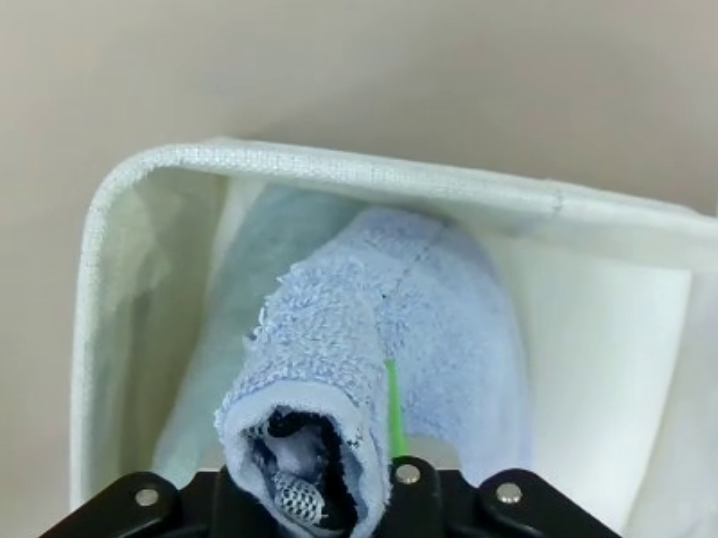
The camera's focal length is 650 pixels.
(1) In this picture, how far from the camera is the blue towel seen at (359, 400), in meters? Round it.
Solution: 0.09 meters.
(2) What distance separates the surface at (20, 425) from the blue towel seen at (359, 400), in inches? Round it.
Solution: About 13 inches, straight-line.
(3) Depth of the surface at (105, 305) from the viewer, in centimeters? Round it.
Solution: The camera is 20 centimeters from the surface at (105, 305).
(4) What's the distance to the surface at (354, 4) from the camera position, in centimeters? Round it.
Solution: Depth: 30 centimeters.
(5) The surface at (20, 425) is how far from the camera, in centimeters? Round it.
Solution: Roughly 34 centimeters.
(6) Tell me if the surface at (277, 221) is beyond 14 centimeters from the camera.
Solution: yep
